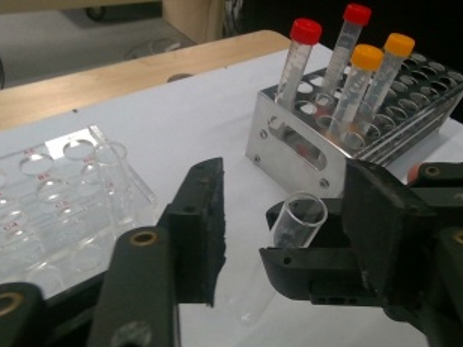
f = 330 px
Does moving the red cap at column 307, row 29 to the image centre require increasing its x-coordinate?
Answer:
No
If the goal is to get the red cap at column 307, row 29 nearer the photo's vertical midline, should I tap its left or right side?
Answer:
Right
